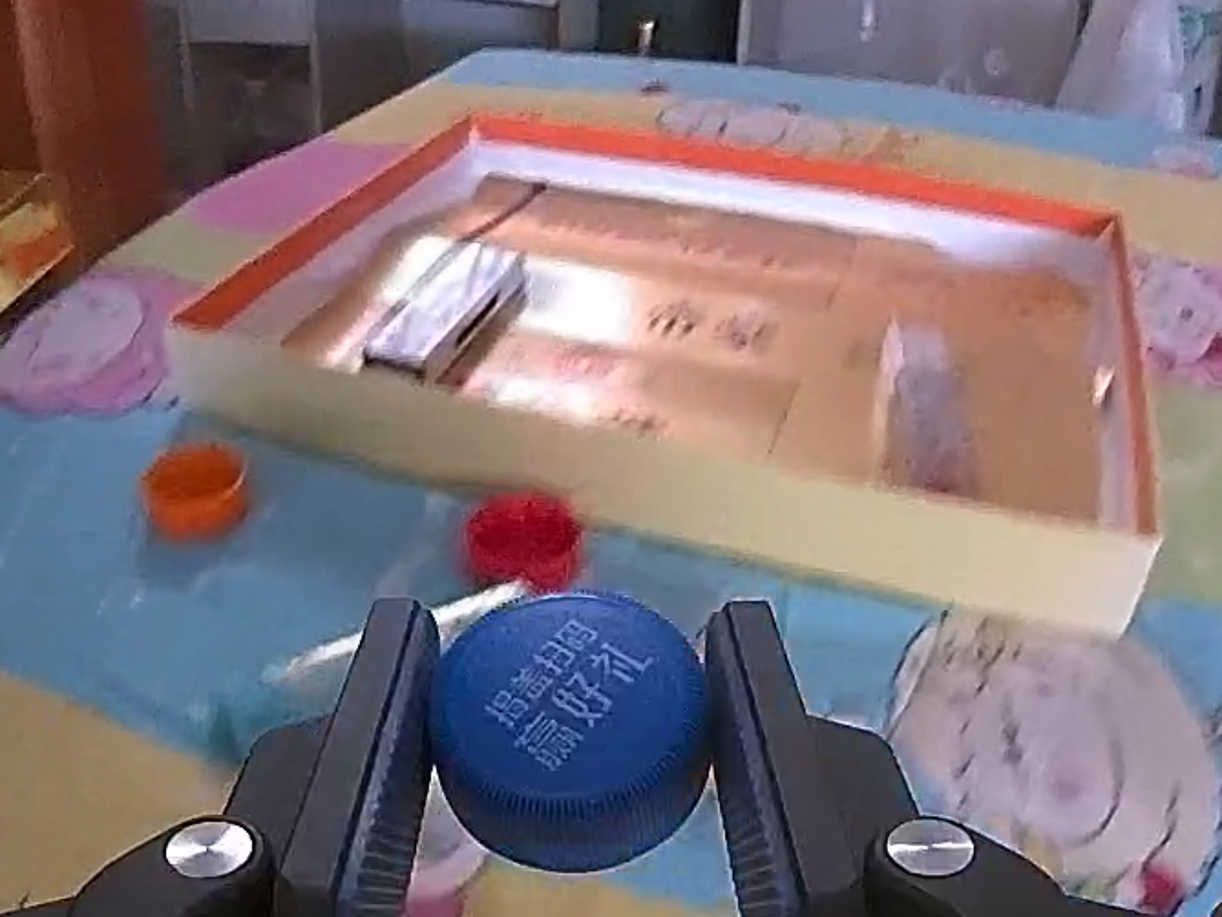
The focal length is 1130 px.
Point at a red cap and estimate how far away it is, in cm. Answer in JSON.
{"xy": [523, 536], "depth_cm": 29.5}
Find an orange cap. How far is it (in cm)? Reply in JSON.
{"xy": [194, 494], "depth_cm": 30.8}
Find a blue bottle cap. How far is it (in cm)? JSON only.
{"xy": [568, 727], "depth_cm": 10.5}
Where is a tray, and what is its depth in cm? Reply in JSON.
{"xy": [693, 481], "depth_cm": 29.0}
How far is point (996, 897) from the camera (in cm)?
7.0
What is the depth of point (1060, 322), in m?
0.406
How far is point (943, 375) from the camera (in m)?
0.338
